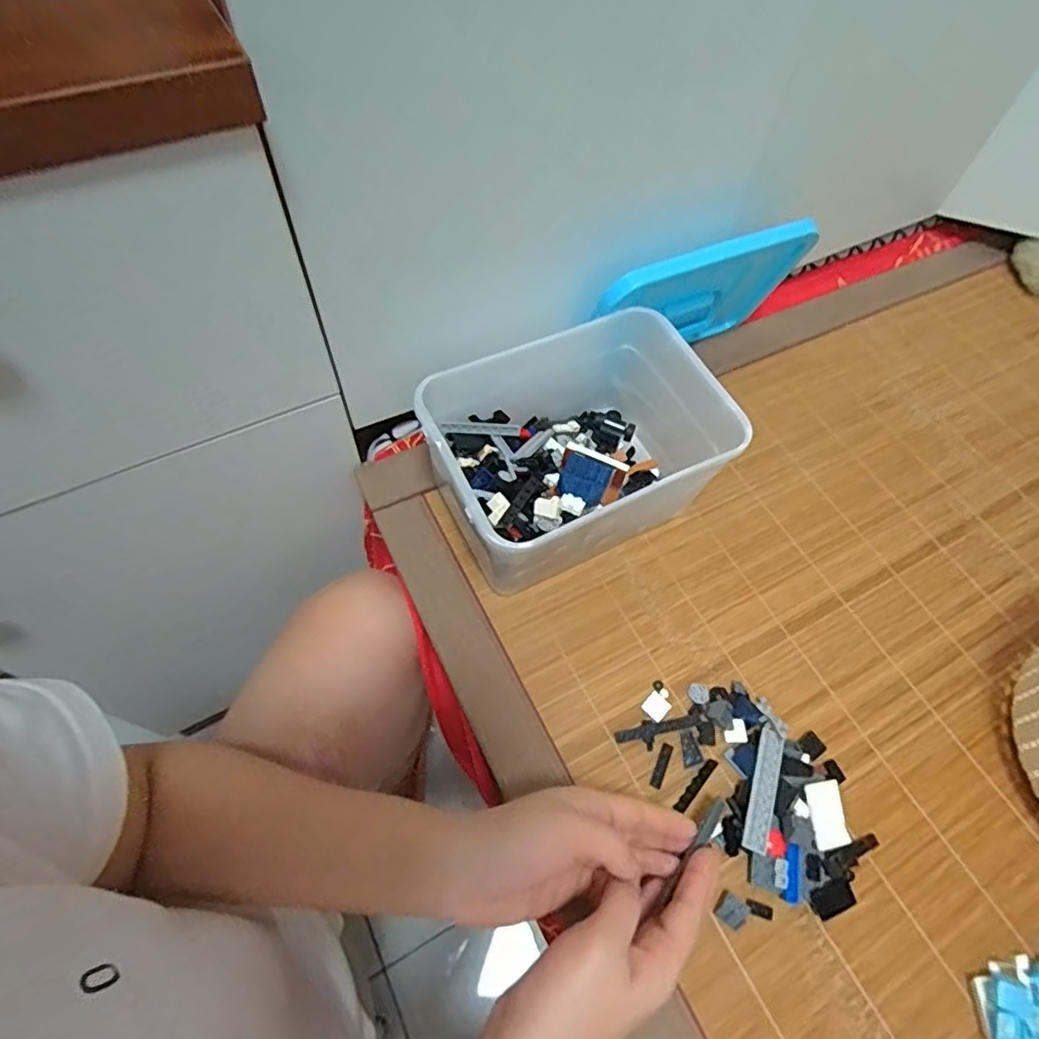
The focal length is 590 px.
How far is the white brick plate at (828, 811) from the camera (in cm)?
39.7
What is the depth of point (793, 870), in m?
0.377
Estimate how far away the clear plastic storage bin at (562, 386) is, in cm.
47.0
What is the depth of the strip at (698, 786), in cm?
41.3
